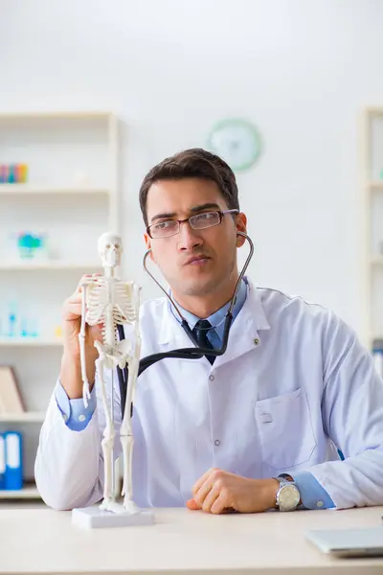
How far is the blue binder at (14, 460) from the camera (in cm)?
413.7
